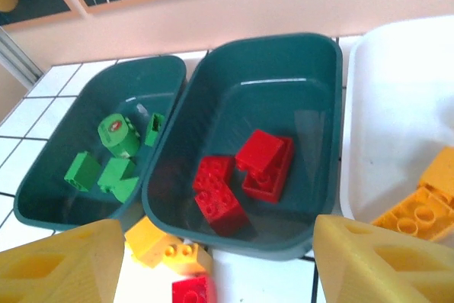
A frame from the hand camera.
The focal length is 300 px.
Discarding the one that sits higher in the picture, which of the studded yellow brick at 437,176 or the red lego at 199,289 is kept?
the red lego

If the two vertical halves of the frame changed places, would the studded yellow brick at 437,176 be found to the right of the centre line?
no

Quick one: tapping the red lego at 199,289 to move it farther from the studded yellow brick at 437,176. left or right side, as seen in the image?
right

